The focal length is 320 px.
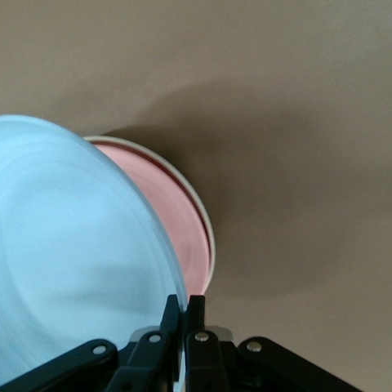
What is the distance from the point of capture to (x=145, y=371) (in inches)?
3.63

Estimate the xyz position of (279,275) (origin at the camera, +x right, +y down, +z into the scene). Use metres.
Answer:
(0.080, 0.076, 0.299)

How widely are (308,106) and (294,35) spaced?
0.173ft

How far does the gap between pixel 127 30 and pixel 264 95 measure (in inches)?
4.99

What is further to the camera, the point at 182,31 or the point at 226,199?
the point at 226,199

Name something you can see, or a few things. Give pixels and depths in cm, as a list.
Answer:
- beige plate (198,215): 26.3 cm

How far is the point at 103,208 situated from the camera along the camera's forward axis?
0.182m

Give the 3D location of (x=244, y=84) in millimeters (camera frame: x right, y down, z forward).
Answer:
(39, -89, 251)

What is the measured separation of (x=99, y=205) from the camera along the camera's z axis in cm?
18.2

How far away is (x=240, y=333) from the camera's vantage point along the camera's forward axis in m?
0.333

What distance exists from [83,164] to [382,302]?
27.7 centimetres

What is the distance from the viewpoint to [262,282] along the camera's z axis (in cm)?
30.7

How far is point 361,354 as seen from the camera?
0.983 feet

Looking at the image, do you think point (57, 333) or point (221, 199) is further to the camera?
point (221, 199)

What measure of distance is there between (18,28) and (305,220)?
1.019 ft

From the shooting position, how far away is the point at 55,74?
0.295 metres

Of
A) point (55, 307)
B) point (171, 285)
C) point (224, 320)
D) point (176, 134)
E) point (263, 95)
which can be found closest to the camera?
point (171, 285)

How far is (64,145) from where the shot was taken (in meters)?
0.170
